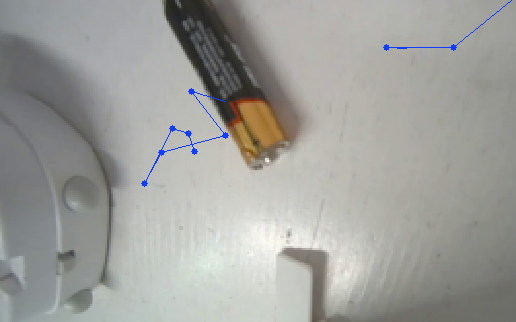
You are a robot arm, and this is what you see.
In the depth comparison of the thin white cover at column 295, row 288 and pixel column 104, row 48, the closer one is the thin white cover at column 295, row 288.
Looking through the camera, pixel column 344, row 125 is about 7.7 cm away.
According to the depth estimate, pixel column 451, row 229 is 6.6 cm from the camera.
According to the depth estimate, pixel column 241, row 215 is 10.0 cm from the camera.
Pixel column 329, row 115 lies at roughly 7.9 cm from the camera.
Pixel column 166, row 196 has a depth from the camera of 11.8 cm.
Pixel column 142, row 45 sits 11.2 cm from the camera.
